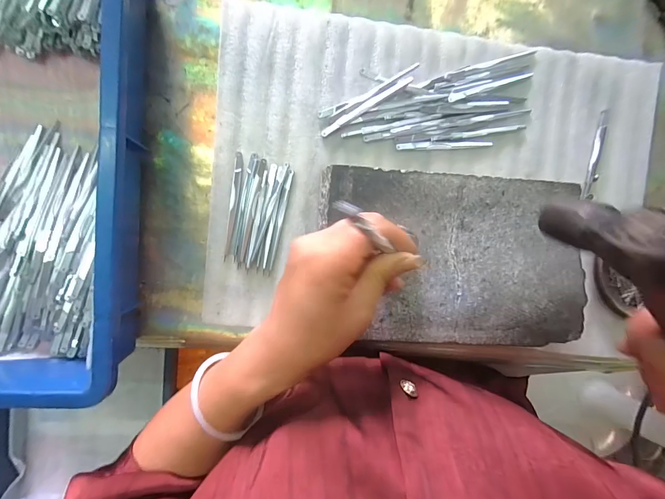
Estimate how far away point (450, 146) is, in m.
0.331
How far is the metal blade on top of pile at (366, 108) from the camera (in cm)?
32.0
